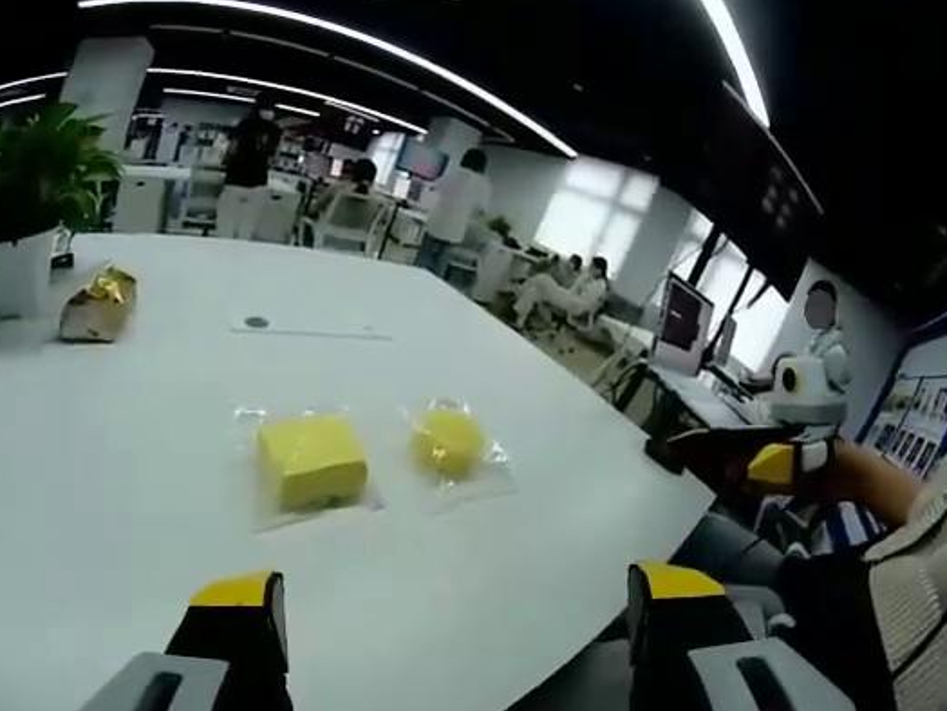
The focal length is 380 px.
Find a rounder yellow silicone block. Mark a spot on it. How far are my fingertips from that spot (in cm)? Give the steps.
Where the fingertips would meet: at (450, 544), depth ≈ 12.4 cm
Rounder yellow silicone block: at (447, 442), depth ≈ 41.3 cm
Ahead = object depth - fingertip depth = 41.3 - 12.4 = 28.9 cm
Right of the fingertips ≈ -0.9 cm
Down from the fingertips ≈ -0.1 cm
Distance = sqrt(ahead^2 + right^2 + down^2) = sqrt(28.9^2 + (-0.9)^2 + (-0.1)^2) = 28.9 cm
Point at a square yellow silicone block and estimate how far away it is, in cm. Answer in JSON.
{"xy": [311, 458], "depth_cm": 30.5}
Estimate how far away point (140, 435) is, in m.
0.276
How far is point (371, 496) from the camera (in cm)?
35.2
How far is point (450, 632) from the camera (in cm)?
25.5
